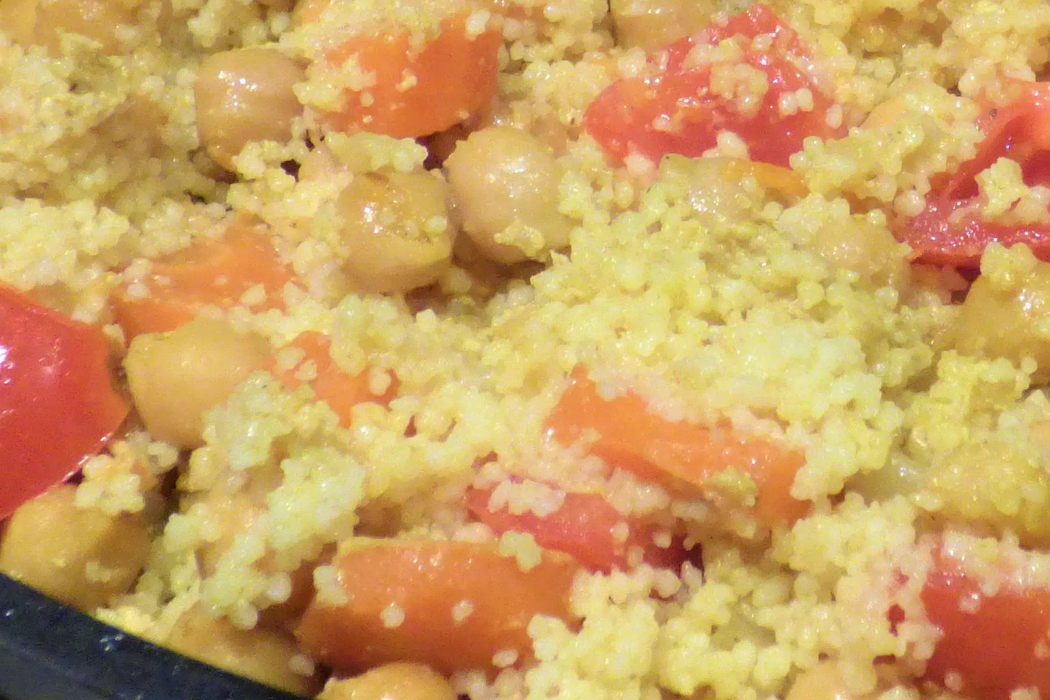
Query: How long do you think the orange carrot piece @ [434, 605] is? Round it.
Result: 2 cm
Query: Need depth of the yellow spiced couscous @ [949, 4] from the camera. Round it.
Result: 33 cm
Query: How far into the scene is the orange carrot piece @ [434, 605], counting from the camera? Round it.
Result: 28 cm
